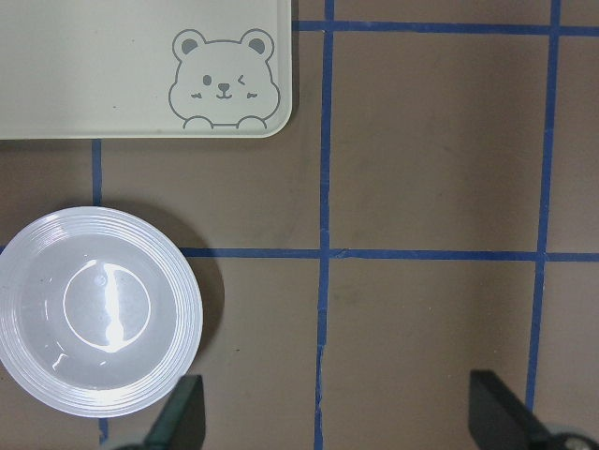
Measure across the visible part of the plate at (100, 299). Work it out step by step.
Physical size ≈ 22.6 cm
Opposite edges: (101, 207), (101, 416)
Size in the image = 416 - 207 = 209 px
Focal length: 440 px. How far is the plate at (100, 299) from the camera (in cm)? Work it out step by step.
Distance = focal length * physical size / size in the image = 440 * 22.6 / 209 = 47.6 cm
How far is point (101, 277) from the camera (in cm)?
47.2
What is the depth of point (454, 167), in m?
0.468
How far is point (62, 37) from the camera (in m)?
0.448
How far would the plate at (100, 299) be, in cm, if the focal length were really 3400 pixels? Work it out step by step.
Distance = focal length * physical size / size in the image = 3400 * 22.6 / 209 = 367.7 cm
